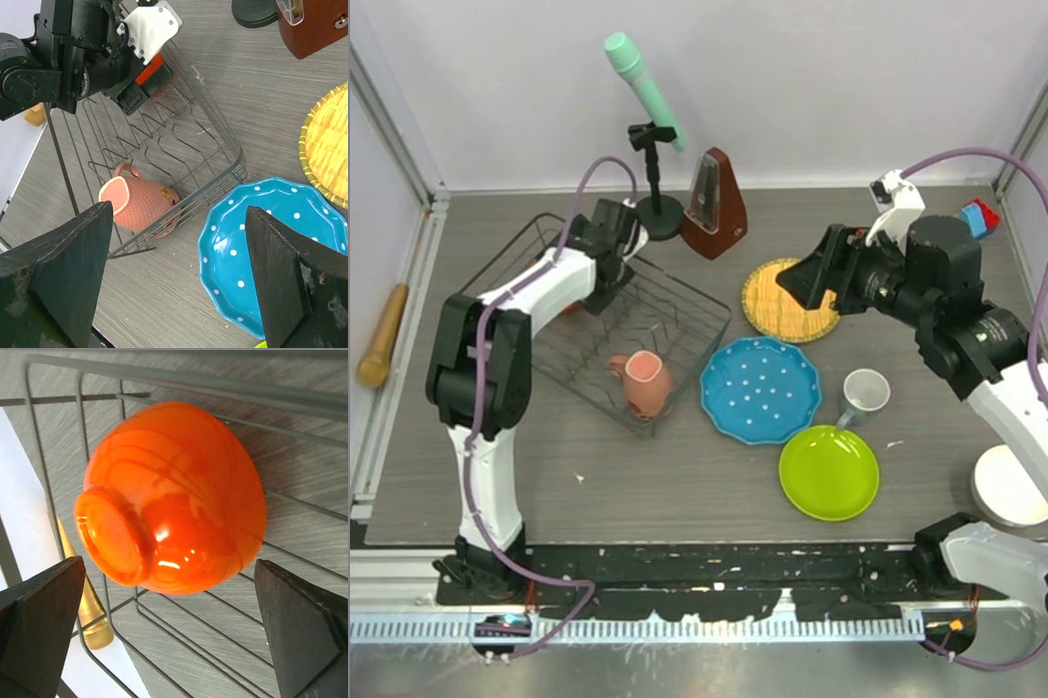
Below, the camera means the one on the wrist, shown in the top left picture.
Lateral shift needed to align the end effector with the blue white-dotted scalloped plate at <226, 250>?
Answer:
Right 6.2 centimeters.
How far ahead of your fingertips is the blue white-dotted scalloped plate at <226, 250>, counting only the way the gripper faces?
Answer:
Approximately 11.5 centimeters.
